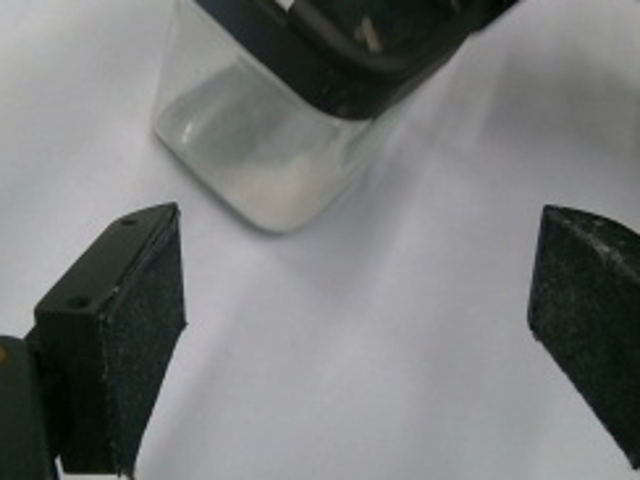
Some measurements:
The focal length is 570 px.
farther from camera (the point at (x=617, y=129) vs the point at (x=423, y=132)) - The point at (x=617, y=129)
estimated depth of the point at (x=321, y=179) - 0.190 m
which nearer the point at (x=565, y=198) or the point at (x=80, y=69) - The point at (x=80, y=69)
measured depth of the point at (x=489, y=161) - 0.277 m
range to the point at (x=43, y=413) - 0.060 m
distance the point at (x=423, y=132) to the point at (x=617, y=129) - 0.140 m
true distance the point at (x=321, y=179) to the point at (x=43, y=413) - 0.140 m
